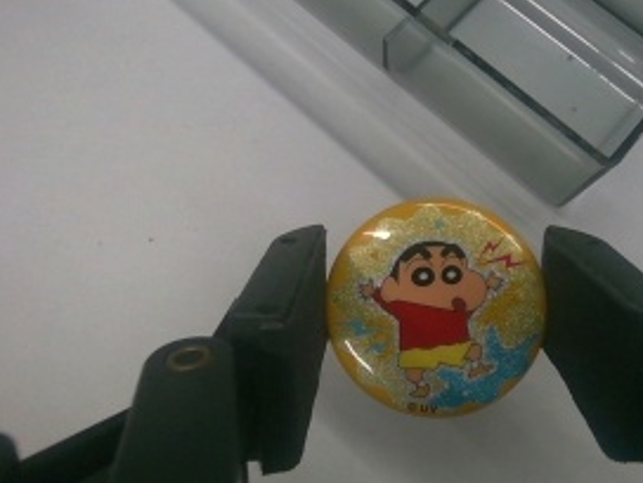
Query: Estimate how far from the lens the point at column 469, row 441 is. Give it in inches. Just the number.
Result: 5
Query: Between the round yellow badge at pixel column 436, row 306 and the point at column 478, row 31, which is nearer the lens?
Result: round yellow badge at pixel column 436, row 306
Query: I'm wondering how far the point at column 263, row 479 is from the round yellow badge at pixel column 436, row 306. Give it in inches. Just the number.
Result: 3
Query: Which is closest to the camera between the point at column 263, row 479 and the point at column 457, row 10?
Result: point at column 263, row 479
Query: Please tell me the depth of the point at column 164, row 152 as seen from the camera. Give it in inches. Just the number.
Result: 6
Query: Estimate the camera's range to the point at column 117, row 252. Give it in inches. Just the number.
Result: 6
